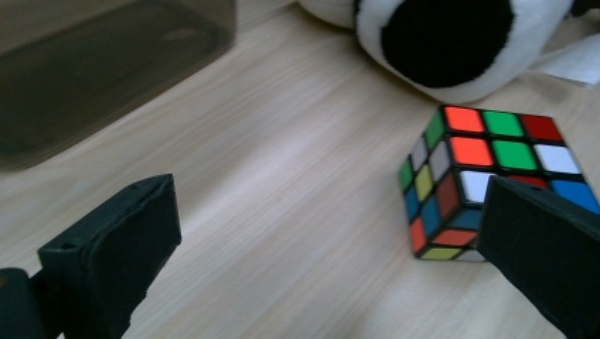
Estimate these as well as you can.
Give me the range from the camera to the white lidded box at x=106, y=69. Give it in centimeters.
18.4

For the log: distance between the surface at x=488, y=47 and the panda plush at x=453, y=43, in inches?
0.8

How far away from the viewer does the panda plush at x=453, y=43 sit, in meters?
0.178

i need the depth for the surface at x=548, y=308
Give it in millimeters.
67

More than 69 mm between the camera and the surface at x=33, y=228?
Yep

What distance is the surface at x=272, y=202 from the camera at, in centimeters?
17.7

